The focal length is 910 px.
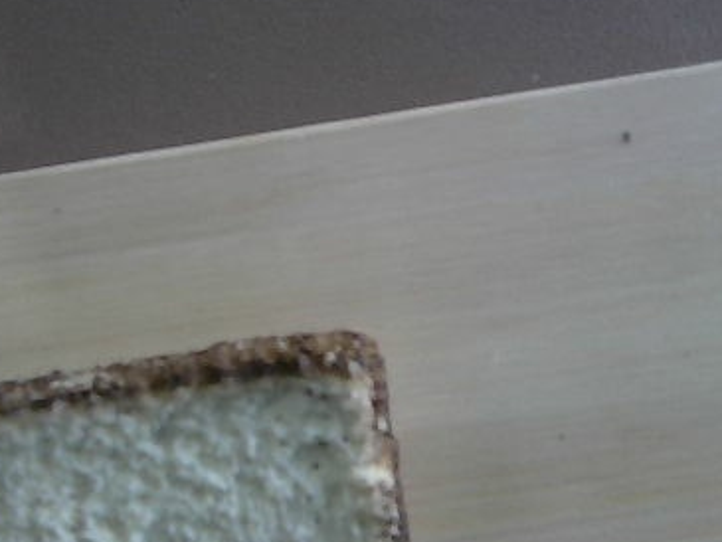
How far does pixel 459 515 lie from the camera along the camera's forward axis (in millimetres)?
160

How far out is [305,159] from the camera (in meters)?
0.157

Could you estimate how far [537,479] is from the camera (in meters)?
0.160

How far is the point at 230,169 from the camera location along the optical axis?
0.514 ft

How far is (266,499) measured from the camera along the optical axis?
151 millimetres

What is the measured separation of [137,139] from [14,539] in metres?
0.072

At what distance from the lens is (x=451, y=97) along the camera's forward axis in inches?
6.60

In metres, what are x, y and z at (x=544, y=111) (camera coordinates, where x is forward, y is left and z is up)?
(0.157, -0.031, 0.027)

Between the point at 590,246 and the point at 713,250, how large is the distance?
0.068ft

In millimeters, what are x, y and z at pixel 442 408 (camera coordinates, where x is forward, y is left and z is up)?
(159, -14, -24)

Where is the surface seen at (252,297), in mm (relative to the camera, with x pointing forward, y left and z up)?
(157, 19, -5)

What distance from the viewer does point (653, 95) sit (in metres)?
0.157

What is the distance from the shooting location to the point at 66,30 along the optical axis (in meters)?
0.166

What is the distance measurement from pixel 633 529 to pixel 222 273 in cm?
8.3

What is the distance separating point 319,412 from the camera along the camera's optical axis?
5.96 inches

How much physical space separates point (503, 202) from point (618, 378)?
3.6 cm
